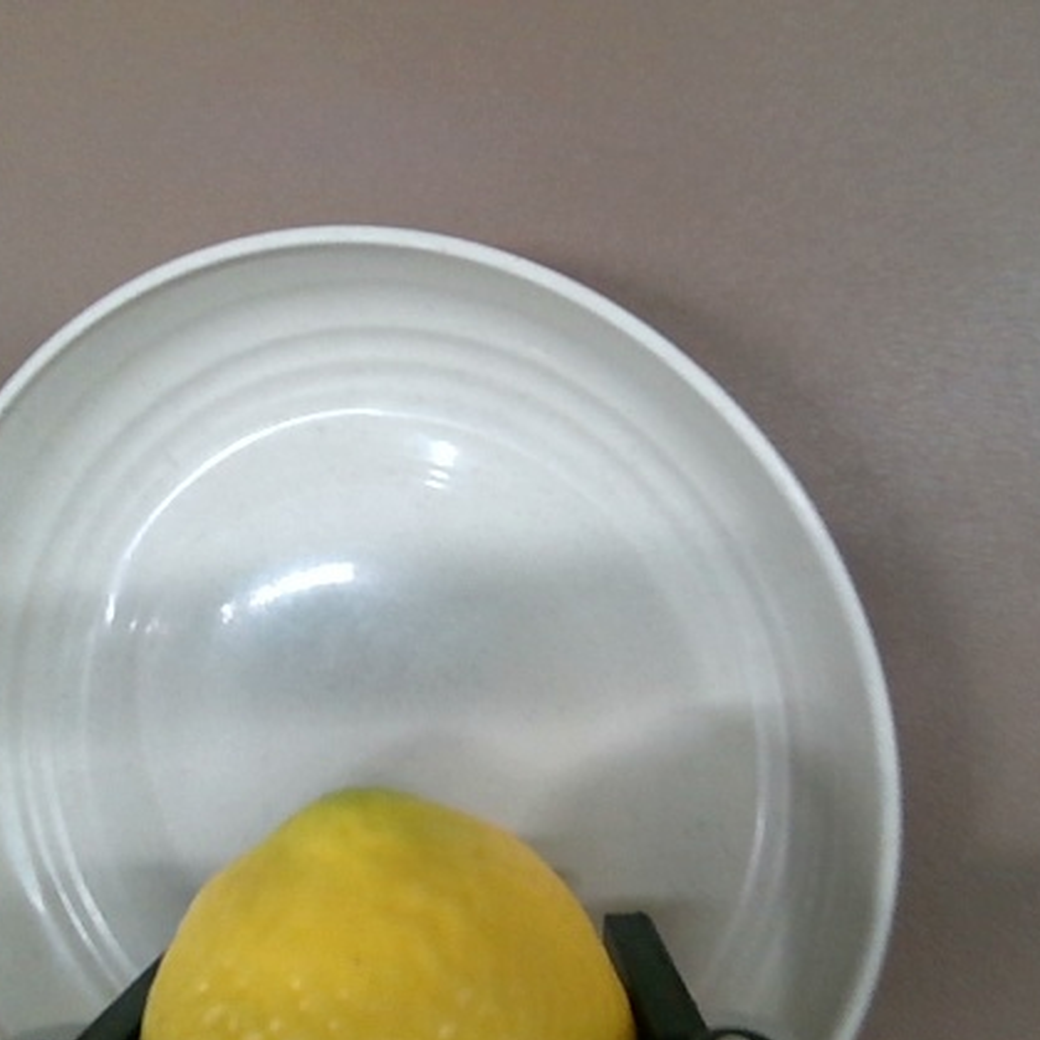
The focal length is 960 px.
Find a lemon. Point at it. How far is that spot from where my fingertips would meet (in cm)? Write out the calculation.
Where the fingertips would meet: pixel (420, 947), depth ≈ 16.4 cm
Lemon: pixel (387, 1004), depth ≈ 10.7 cm
Forward = object depth − fingertip depth = 10.7 − 16.4 = -5.7 cm
Right of the fingertips ≈ 0.0 cm
Down from the fingertips ≈ -1.4 cm
Straight-line distance = √(forward² + right² + down²) = √((-5.7)² + 0.0² + (-1.4)²) = 5.9 cm
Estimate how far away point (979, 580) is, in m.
0.16
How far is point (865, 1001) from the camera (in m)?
0.15
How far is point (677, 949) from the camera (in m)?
0.18
